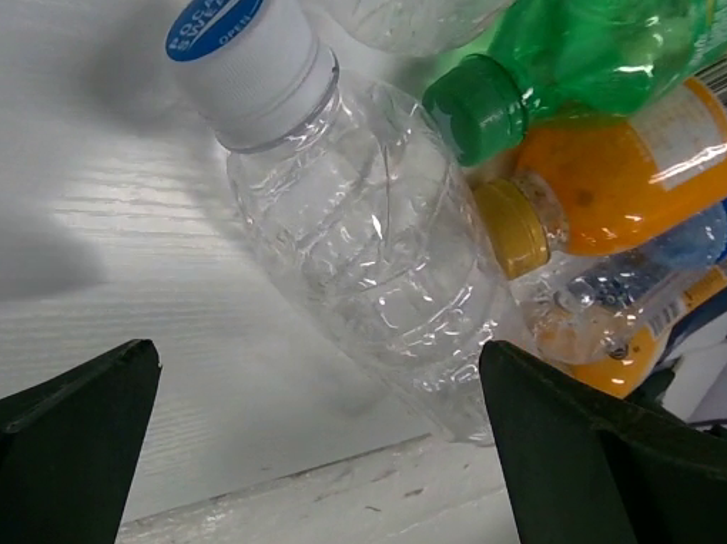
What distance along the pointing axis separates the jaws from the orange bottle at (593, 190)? 7.5 centimeters
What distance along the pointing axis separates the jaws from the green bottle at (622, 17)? 8.3 centimeters
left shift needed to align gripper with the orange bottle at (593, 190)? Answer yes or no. no
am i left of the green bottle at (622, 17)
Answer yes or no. yes
